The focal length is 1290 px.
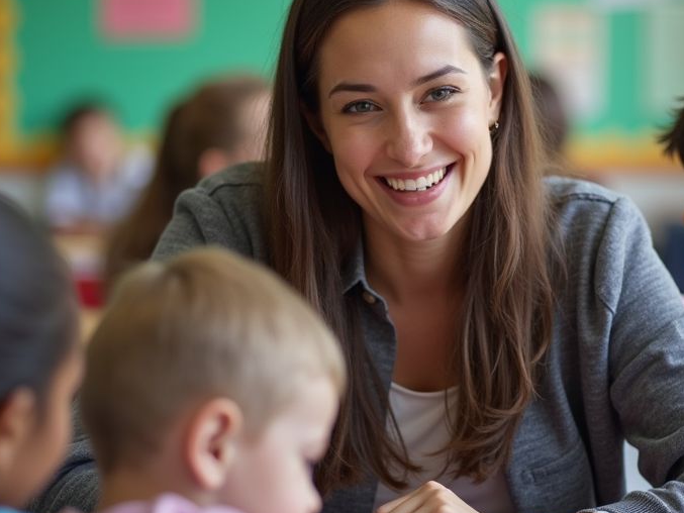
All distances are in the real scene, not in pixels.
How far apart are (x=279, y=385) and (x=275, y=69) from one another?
2.49ft

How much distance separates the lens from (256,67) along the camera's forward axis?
6.03 meters

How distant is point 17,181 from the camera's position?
624cm

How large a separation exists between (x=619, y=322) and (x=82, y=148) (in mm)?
4632

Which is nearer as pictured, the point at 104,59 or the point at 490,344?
the point at 490,344

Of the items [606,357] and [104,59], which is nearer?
[606,357]

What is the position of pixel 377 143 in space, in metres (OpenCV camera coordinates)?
(0.04, -0.14, 1.61)

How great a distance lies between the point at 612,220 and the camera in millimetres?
1658

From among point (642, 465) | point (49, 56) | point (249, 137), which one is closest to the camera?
point (642, 465)

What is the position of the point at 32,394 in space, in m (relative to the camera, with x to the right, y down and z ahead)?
(-0.22, 0.10, 0.93)

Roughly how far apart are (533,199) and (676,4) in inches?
170

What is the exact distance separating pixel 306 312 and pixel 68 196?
5.17 metres

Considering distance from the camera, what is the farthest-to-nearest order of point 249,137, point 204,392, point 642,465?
point 249,137
point 642,465
point 204,392

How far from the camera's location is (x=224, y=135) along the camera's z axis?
2.78m

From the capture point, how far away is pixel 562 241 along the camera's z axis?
1.67 meters

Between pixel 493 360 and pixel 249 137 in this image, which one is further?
pixel 249 137

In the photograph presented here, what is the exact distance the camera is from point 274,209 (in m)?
1.67

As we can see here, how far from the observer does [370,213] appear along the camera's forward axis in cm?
169

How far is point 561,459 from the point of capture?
1.65m

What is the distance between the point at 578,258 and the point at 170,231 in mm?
536

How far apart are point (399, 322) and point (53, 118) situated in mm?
4703

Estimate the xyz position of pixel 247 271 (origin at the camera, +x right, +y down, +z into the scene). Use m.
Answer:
(-0.08, 0.01, 1.06)

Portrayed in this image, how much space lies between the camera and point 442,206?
1.63 meters
